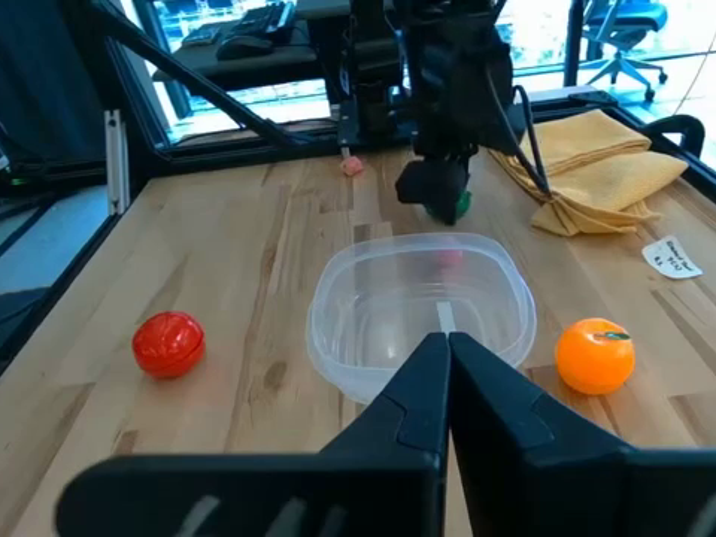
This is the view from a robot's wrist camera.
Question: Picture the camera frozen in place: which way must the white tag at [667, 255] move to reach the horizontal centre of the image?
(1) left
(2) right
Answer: (1) left

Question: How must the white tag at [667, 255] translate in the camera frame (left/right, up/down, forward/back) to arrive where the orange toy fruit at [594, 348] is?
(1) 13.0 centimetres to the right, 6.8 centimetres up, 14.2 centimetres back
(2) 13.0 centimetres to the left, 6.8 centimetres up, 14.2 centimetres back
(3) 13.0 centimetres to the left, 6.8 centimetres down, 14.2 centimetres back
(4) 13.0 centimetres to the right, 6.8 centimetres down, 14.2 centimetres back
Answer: (3) 13.0 centimetres to the left, 6.8 centimetres down, 14.2 centimetres back

